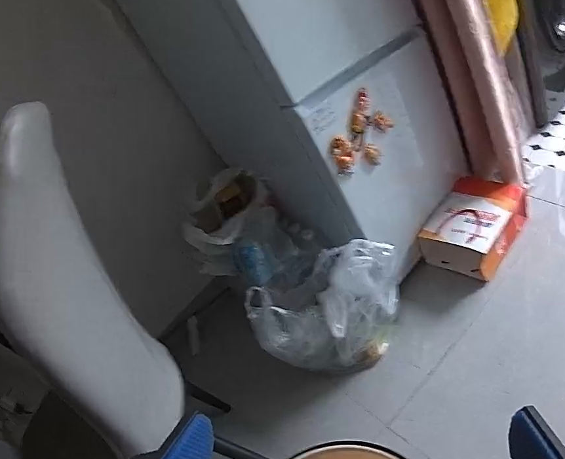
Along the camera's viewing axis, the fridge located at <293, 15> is 69.2 cm out.
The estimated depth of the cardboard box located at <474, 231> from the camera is 91.4 cm.
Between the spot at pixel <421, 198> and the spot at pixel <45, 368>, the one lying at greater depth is the spot at pixel <421, 198>.
